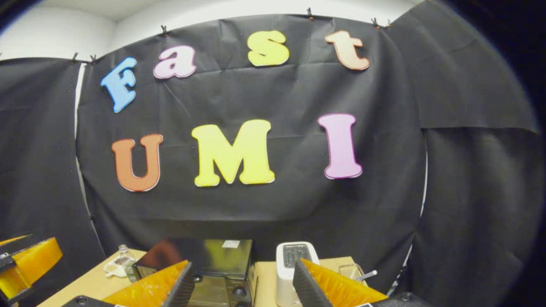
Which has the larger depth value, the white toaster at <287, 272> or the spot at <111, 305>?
white toaster at <287, 272>
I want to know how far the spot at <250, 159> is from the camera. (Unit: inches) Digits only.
34.0
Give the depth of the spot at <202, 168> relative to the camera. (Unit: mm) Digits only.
858
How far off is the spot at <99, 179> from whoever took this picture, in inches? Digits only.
32.2
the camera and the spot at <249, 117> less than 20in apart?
no
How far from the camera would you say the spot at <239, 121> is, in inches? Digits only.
34.3
